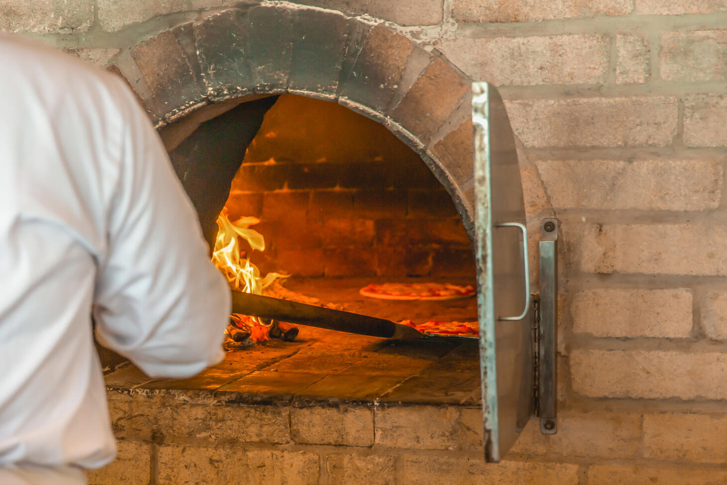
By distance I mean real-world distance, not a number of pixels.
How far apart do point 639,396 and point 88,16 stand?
247 cm

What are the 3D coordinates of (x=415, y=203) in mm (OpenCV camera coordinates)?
(363, -274, 4785)

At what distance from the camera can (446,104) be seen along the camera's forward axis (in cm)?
236

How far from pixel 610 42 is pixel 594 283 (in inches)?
32.0

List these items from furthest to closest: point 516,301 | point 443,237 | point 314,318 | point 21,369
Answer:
point 443,237 > point 314,318 > point 516,301 > point 21,369

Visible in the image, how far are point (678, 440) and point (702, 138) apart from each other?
1.01m

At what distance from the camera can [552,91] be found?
7.62ft

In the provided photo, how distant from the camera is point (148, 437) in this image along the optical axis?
260 centimetres

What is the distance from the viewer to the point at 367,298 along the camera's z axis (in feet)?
14.7

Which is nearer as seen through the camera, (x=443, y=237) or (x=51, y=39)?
(x=51, y=39)

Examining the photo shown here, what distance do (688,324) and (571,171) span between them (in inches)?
25.3

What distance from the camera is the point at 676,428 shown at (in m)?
2.29

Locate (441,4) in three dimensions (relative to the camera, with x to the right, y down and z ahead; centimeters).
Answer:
(27, -83, 238)

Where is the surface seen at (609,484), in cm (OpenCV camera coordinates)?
(85, 83, 234)

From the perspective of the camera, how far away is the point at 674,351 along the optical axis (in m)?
2.29

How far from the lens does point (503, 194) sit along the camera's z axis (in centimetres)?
177

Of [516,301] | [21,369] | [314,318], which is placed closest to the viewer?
[21,369]

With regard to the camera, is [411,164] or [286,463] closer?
[286,463]

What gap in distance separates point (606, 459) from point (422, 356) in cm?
111

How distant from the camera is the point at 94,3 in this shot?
264cm

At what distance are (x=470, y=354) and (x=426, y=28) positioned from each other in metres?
1.59

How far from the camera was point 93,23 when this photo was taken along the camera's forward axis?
8.68 ft

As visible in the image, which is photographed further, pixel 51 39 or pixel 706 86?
pixel 51 39
